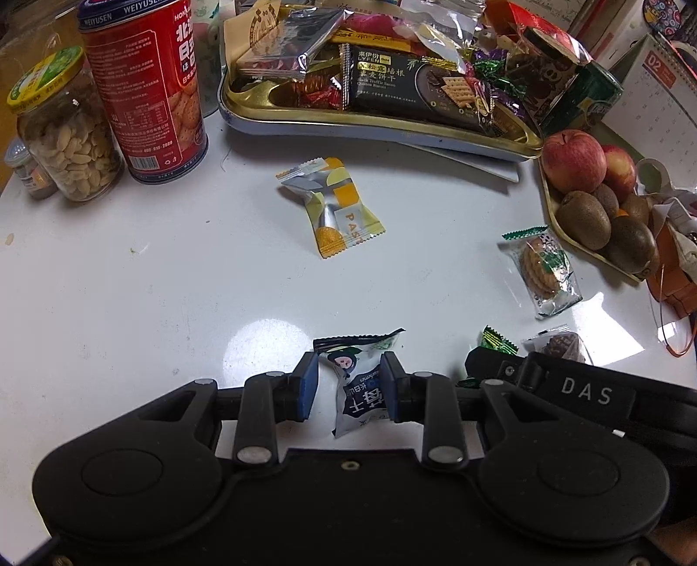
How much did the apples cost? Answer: The photo can't show what the apples cost.
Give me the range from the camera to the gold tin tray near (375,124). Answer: 0.221 m
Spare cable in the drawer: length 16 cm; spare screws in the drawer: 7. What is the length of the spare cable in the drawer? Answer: 16 cm
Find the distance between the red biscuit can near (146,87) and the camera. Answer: 0.142 m
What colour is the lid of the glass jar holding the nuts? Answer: Yellow and green
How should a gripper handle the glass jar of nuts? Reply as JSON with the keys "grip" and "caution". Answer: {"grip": "Hold it firmly but gently around the body and keep it upright", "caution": "Glass can break, so avoid knocking or dropping it"}
